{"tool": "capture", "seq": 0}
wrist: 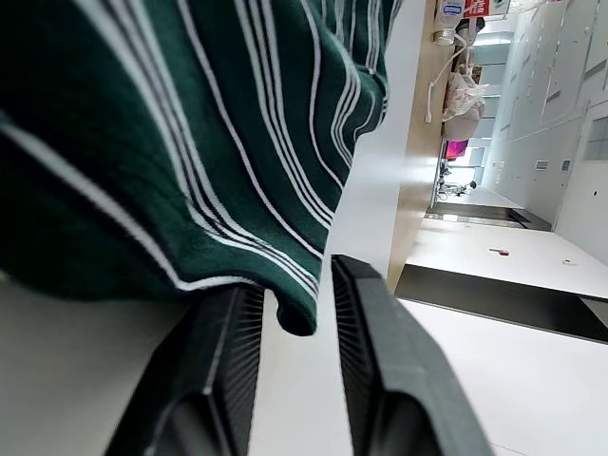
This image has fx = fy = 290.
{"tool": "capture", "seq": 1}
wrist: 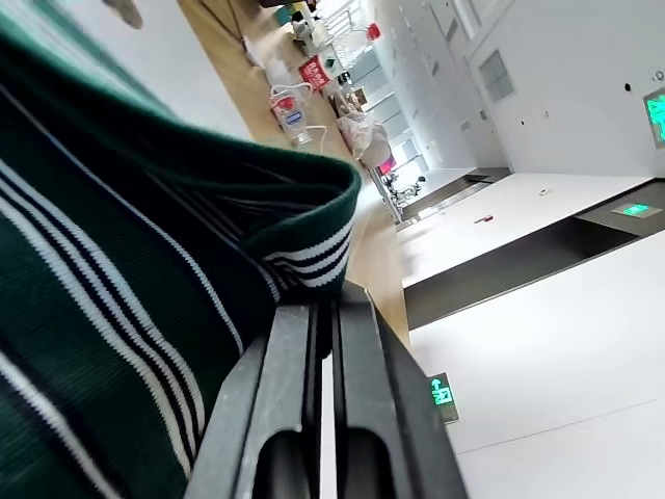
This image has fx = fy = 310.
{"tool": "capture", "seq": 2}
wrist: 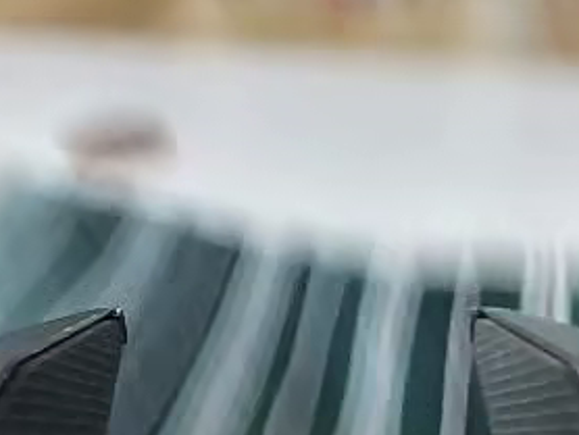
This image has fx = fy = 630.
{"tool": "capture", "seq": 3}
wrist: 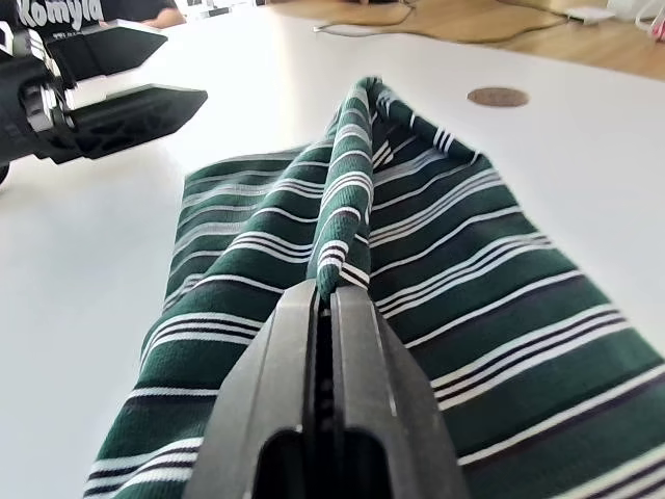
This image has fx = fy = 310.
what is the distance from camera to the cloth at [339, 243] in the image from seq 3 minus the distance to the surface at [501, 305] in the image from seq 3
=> roughly -20 millimeters
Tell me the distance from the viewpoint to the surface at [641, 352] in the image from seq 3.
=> roughly 112 millimeters
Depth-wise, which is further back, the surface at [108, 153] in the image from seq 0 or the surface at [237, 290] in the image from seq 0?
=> the surface at [237, 290] in the image from seq 0
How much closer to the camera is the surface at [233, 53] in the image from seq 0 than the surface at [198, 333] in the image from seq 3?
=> 43 millimeters
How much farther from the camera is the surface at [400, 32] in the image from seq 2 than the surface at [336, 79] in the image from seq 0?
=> 313 millimeters
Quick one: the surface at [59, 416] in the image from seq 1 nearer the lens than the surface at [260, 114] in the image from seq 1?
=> yes
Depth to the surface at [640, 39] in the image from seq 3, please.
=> roughly 385 millimeters
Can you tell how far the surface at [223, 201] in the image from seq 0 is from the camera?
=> roughly 77 millimeters
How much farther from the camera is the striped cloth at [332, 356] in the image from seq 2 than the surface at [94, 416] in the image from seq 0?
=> 107 millimeters
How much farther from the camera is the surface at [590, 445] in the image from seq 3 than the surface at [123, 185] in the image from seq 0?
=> 41 millimeters
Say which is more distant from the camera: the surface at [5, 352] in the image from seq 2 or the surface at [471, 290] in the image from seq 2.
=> the surface at [471, 290] in the image from seq 2
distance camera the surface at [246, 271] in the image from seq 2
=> roughly 208 millimeters
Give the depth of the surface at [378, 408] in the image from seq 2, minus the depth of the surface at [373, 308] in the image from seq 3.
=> 80 millimeters
